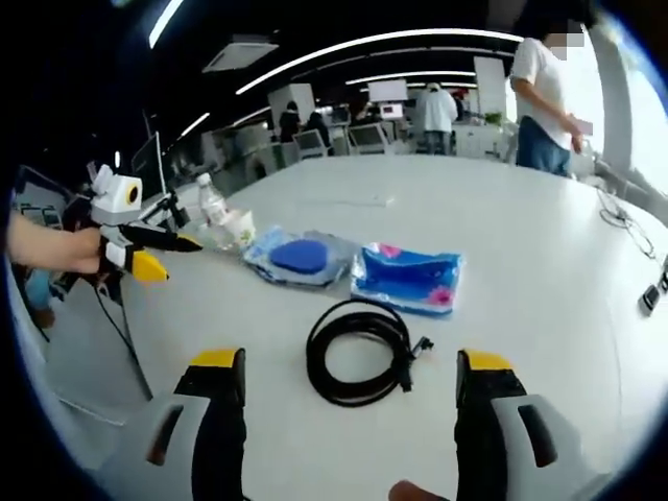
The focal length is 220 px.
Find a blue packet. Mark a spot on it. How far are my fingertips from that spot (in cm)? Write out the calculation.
Where the fingertips would meet: at (364, 344), depth ≈ 12.8 cm
Blue packet: at (408, 280), depth ≈ 27.5 cm
Forward = object depth - fingertip depth = 27.5 - 12.8 = 14.7 cm
Right of the fingertips ≈ 6.9 cm
Down from the fingertips ≈ -2.3 cm
Straight-line distance = √(forward² + right² + down²) = √(14.7² + 6.9² + (-2.3)²) = 16.4 cm
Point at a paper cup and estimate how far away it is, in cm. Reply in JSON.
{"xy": [238, 230], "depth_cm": 37.7}
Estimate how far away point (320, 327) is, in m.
0.25
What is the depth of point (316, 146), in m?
2.96
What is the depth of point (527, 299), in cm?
21.3
